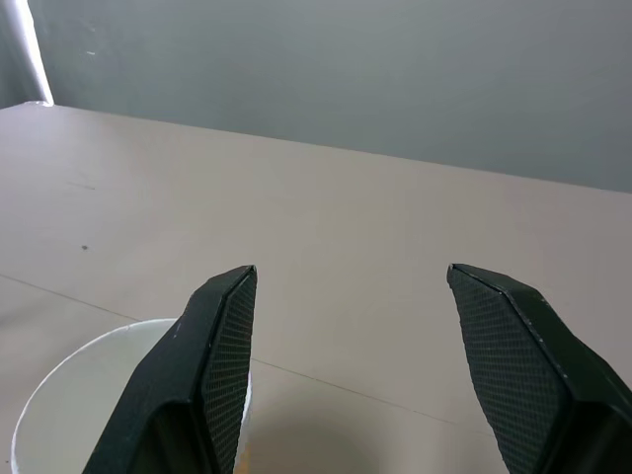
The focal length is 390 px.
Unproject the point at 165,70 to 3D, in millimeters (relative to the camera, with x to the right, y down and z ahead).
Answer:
(-309, -351, 820)

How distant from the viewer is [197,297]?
77 millimetres

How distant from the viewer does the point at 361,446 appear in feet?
0.667

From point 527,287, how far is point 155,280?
0.973 ft

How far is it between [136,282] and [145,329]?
0.556ft

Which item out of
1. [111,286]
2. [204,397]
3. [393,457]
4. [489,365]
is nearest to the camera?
[204,397]

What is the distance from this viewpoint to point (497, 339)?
0.077 m

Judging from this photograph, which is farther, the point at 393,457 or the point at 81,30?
the point at 81,30

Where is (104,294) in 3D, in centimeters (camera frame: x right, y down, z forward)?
(-16.3, 4.6, 30.6)

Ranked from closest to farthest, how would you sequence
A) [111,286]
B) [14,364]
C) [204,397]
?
[204,397] < [14,364] < [111,286]

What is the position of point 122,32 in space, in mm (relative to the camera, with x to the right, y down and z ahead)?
(-396, -431, 813)

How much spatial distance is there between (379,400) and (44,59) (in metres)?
1.053

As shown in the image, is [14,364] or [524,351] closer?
[524,351]

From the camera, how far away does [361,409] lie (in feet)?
0.730

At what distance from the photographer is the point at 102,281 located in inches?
12.53

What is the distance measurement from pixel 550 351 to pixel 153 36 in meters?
0.933

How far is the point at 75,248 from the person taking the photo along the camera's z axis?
0.358 m

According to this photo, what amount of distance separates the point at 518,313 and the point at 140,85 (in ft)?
3.079

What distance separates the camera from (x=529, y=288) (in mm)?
78

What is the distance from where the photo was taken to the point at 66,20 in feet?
2.743

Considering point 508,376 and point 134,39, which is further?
point 134,39

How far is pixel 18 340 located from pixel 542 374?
318 millimetres

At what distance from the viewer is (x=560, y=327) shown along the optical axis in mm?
68
